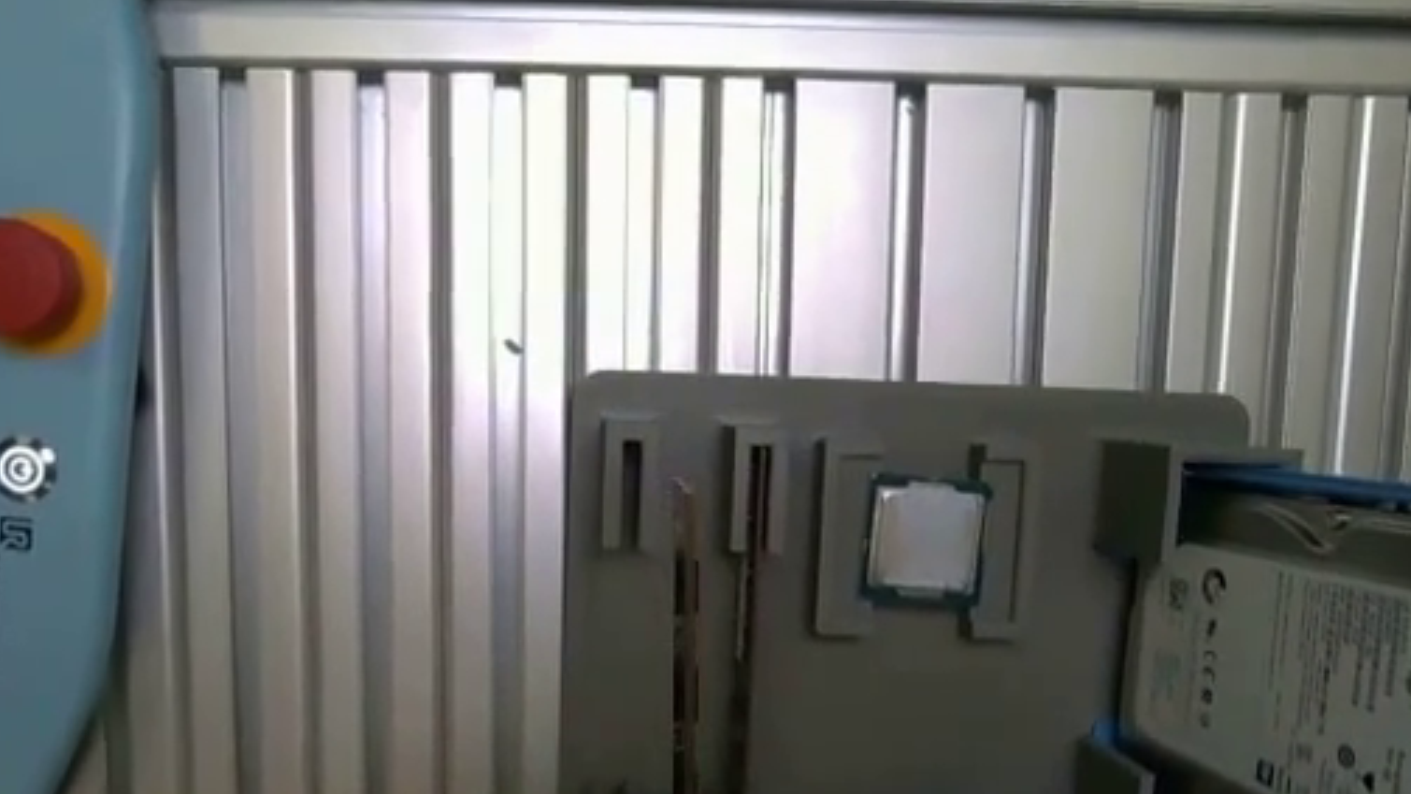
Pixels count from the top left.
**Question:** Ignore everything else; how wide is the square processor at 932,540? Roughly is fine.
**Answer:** Side to side, the width of the square processor at 932,540 is about 0.03 meters.

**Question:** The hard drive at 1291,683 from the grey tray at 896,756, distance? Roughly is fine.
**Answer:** A straight line from the hard drive at 1291,683 to the grey tray at 896,756 would be 0.11 meters long.

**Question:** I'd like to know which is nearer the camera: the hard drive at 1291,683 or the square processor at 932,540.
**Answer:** The hard drive at 1291,683 and the square processor at 932,540 differ in depth, and the closer of them is the hard drive.

